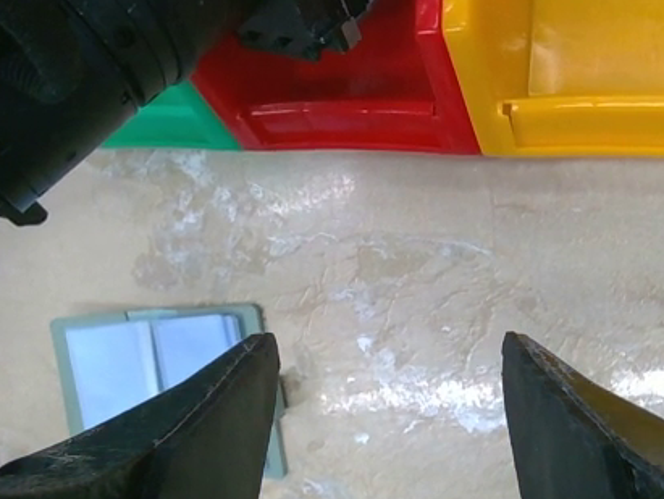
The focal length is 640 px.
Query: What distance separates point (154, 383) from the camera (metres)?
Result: About 0.407 metres
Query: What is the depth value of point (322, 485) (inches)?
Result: About 14.1 inches
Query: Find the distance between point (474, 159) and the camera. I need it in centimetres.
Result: About 28.9 centimetres
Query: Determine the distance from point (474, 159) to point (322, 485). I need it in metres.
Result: About 0.201 metres
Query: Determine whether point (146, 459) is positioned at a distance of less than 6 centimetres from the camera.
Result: No
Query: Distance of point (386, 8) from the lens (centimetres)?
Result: About 29.6 centimetres
